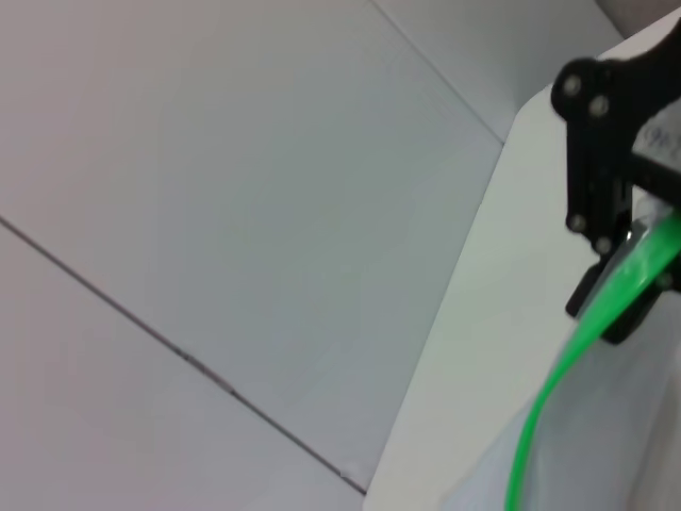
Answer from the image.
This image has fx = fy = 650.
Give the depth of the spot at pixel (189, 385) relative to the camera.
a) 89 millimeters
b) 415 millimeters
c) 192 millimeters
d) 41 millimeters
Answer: b
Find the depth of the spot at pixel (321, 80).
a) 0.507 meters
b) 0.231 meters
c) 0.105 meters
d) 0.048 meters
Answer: a
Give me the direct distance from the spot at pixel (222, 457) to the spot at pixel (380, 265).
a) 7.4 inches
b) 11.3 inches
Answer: a
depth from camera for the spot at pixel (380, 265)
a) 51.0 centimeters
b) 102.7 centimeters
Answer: a
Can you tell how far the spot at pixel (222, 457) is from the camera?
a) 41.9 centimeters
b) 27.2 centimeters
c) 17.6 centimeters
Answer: a
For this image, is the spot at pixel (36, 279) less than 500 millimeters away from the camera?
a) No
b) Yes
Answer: b
